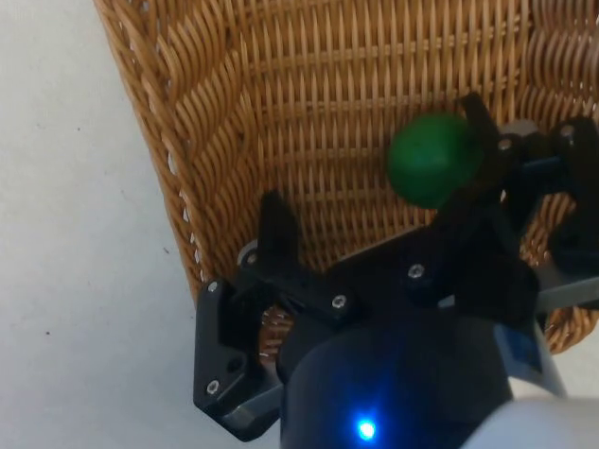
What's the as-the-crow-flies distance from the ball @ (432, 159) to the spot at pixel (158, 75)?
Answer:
11.7 centimetres
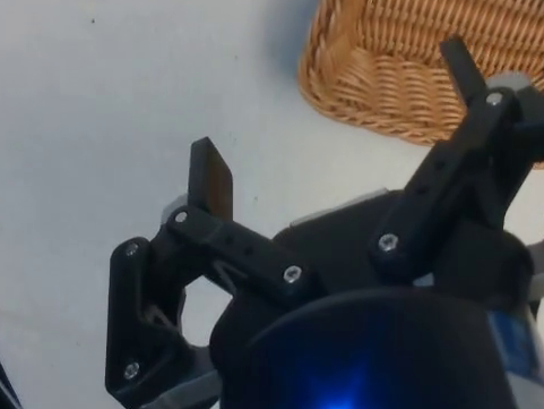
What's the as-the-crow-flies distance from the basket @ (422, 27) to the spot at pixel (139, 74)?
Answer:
19.4 centimetres
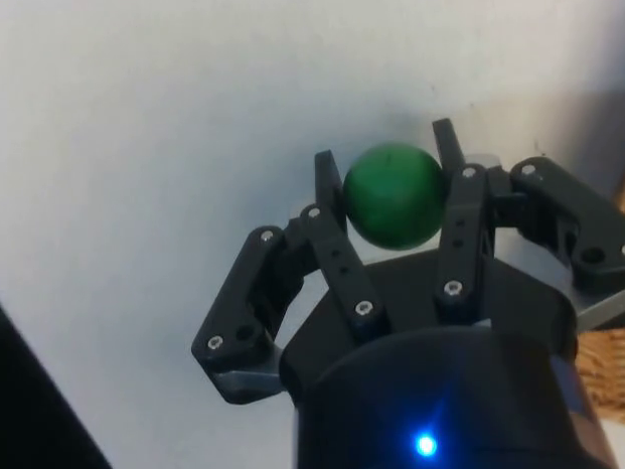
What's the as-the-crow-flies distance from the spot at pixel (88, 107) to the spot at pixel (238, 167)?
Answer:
7.7 centimetres
